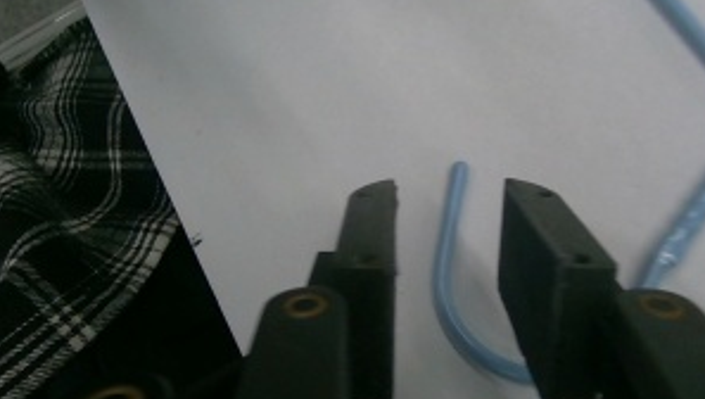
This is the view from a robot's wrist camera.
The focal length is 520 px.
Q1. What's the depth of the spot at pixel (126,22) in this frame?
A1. Somewhere near 18.6 cm.

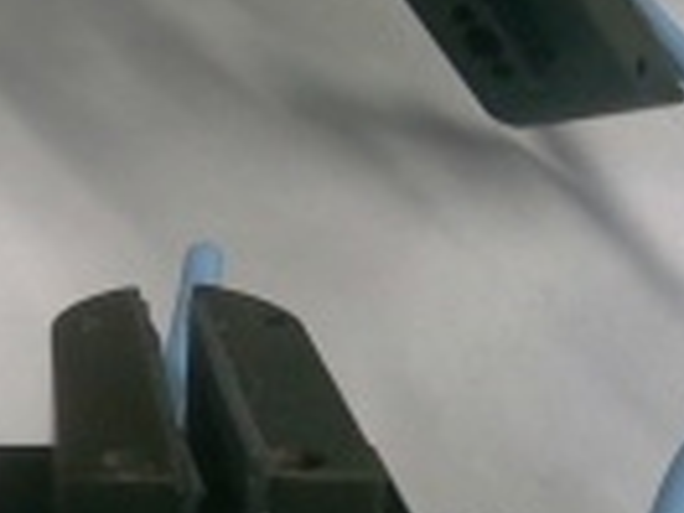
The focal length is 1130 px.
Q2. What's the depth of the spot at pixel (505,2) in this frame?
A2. Somewhere near 16.3 cm.

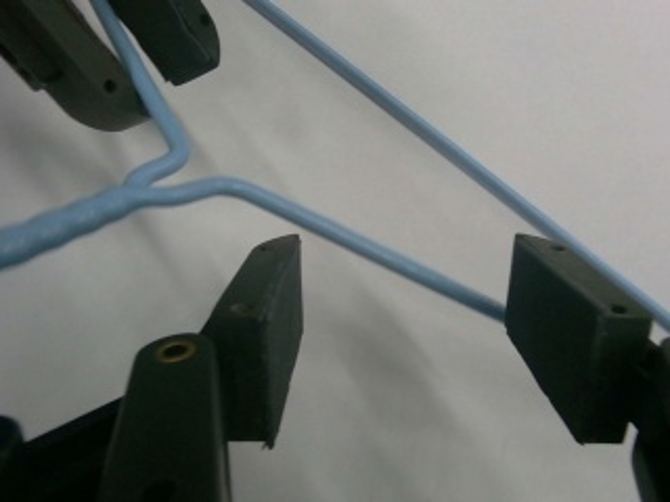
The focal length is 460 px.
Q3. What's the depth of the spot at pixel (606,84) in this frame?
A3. Somewhere near 20.1 cm.

